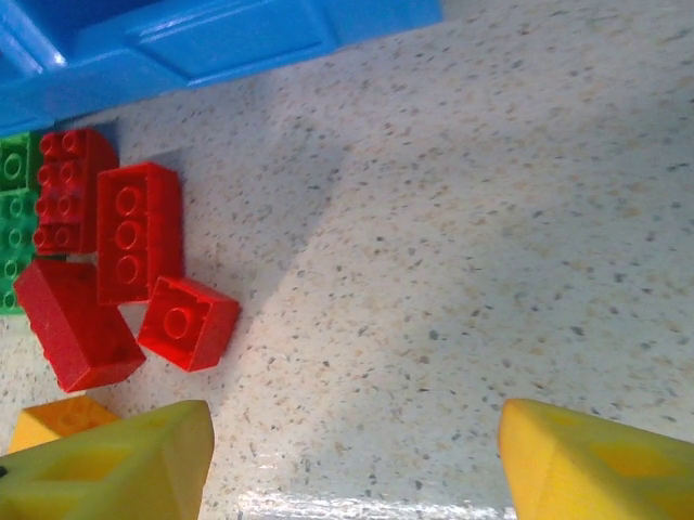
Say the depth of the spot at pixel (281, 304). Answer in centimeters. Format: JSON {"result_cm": 18.7}
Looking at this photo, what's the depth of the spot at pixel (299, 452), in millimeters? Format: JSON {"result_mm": 179}
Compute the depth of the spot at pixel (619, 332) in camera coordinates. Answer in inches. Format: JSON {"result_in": 5.7}
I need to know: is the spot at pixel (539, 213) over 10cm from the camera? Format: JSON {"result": true}
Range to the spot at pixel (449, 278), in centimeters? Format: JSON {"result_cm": 16.4}
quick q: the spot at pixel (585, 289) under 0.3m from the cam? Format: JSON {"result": true}
